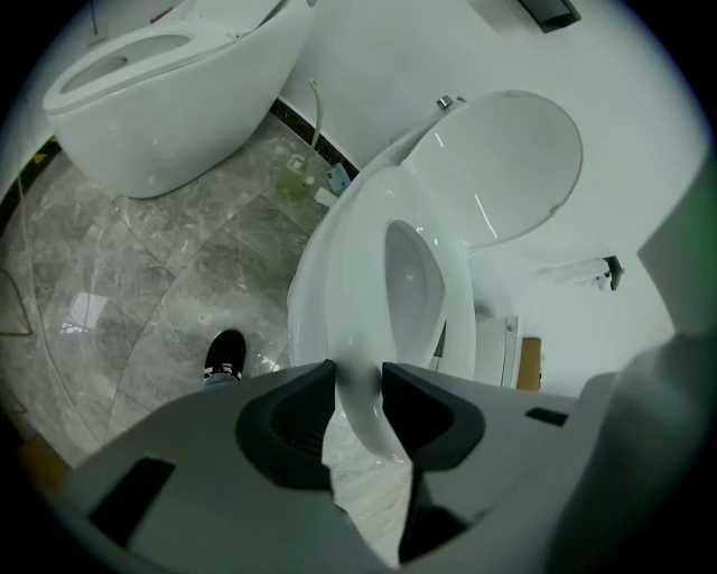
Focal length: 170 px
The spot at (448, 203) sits 37 cm from the camera.
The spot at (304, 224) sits 62 cm from the camera.
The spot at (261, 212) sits 53 cm from the camera.
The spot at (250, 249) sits 50 cm from the camera.
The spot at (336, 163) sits 73 cm from the camera.
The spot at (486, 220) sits 36 cm from the camera.
